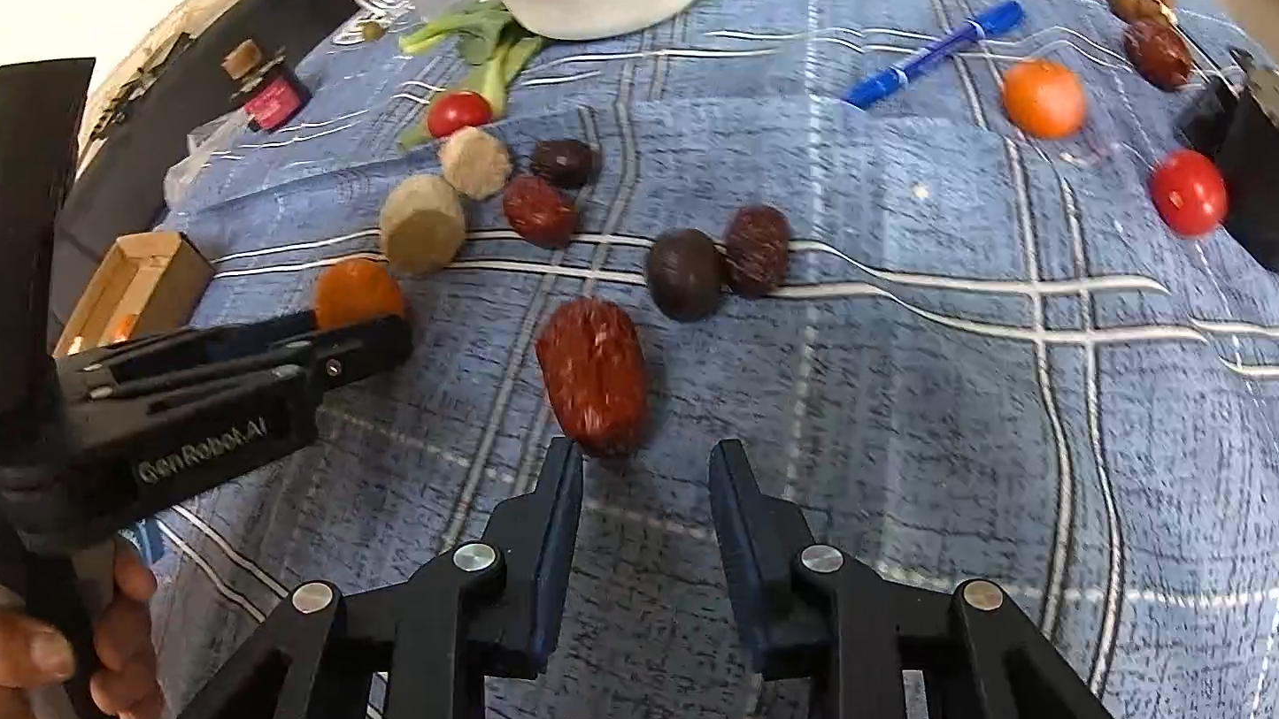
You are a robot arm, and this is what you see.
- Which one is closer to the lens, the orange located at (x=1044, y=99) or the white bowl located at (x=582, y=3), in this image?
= orange
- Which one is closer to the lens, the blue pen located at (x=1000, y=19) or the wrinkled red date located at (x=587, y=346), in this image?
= wrinkled red date
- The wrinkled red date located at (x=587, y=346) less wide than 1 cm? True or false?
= False.
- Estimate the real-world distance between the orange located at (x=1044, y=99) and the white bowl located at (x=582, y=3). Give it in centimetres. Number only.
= 21.2
